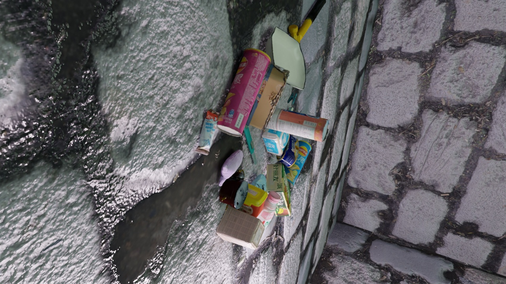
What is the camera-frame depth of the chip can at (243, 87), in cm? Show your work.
Opposite edges: (260, 50), (227, 134)
Physical size parallel to the image plane: about 22.1 cm
Size in pixels = sqrt((260 - 227)^2 + (134 - 50)^2) = 90 px
Focal length: about 360 px
Depth = focal length * physical size / size in pixels = 360 * 22.1 / 90 = 88.4 cm
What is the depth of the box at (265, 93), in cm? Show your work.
Opposite edges: (278, 69), (255, 127)
Physical size parallel to the image plane: about 17.0 cm
Size in pixels = sqrt((278 - 255)^2 + (127 - 69)^2) = 62 px
Depth = focal length * physical size / size in pixels = 360 * 17.0 / 62 = 98.7 cm
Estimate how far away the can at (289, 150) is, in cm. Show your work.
Opposite edges: (296, 139), (282, 163)
Physical size parallel to the image plane: about 10.3 cm
Size in pixels = sqrt((296 - 282)^2 + (163 - 139)^2) = 28 px
Depth = focal length * physical size / size in pixels = 360 * 10.3 / 28 = 132.4 cm
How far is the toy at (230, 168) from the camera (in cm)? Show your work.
Opposite edges: (243, 153), (218, 184)
Physical size parallel to the image plane: about 10.8 cm
Size in pixels = sqrt((243 - 218)^2 + (184 - 153)^2) = 40 px
Depth = focal length * physical size / size in pixels = 360 * 10.8 / 40 = 97.2 cm
